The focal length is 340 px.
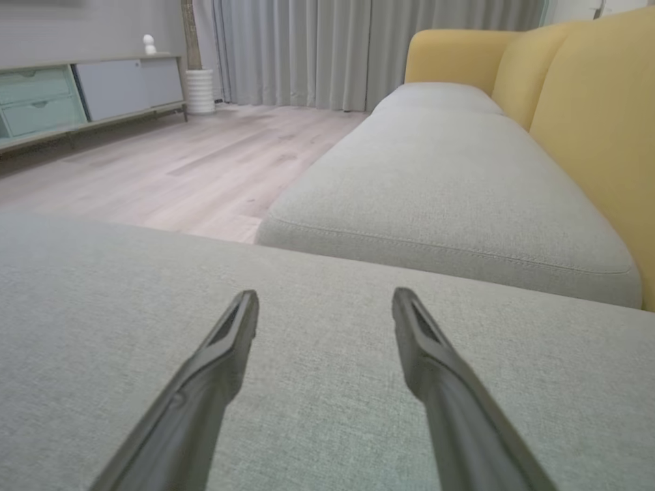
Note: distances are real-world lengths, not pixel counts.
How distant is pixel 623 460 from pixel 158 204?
1517mm

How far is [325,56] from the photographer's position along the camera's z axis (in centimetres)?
337.8

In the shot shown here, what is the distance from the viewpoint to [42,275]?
0.295m

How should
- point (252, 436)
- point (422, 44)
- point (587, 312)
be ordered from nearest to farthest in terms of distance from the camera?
point (252, 436) < point (587, 312) < point (422, 44)

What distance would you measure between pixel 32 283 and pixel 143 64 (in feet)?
8.702

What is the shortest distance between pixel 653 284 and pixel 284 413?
53.4 cm

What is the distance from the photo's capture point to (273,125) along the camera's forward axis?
2.822 m

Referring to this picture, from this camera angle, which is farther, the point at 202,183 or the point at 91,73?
the point at 91,73

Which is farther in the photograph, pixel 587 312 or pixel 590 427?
pixel 587 312

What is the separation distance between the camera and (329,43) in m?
3.323

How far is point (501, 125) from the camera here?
106.9cm

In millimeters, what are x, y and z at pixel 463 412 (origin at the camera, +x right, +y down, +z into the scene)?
(27, 33, 64)

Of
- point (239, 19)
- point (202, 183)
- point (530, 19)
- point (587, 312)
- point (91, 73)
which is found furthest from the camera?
point (239, 19)

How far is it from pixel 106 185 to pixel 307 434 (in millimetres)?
1779

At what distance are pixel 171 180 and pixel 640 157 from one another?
5.554 ft

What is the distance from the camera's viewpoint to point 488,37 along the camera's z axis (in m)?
2.240

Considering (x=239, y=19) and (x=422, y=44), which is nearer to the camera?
(x=422, y=44)

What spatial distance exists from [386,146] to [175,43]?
3.082 metres

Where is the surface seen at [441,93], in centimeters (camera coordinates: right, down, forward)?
(57.0, -76.0, 175.6)

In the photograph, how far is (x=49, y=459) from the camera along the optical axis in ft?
0.498

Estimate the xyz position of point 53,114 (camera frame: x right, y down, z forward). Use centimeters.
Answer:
(-152.1, -73.2, 184.0)

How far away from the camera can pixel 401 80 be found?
3.308m

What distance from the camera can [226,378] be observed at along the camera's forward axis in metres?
0.077
